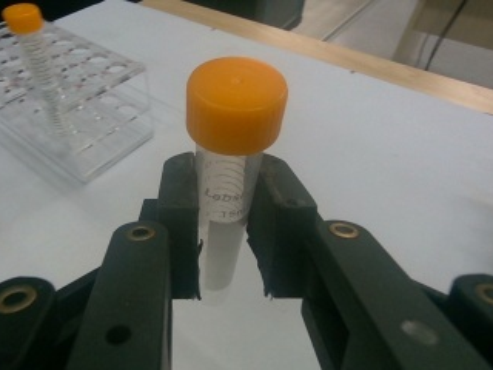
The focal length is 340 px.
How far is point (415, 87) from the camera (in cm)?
40.8
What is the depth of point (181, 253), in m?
0.078
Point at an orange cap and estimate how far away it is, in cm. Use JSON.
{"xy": [236, 85], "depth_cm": 5.9}
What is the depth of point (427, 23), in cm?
124.1
